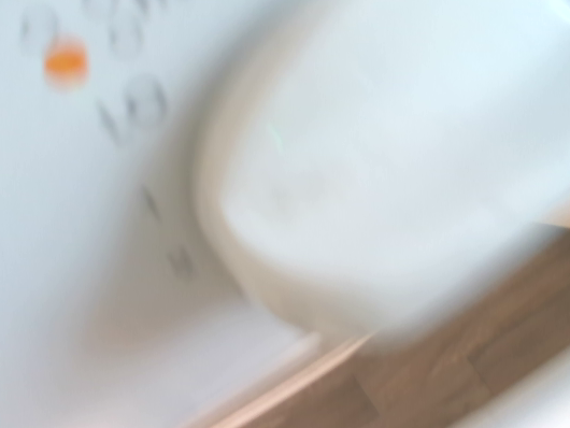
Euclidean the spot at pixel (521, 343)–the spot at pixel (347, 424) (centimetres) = 29
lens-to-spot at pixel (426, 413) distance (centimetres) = 97
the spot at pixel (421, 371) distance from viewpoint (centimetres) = 98
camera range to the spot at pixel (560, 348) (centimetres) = 99
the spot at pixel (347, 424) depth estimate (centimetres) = 96
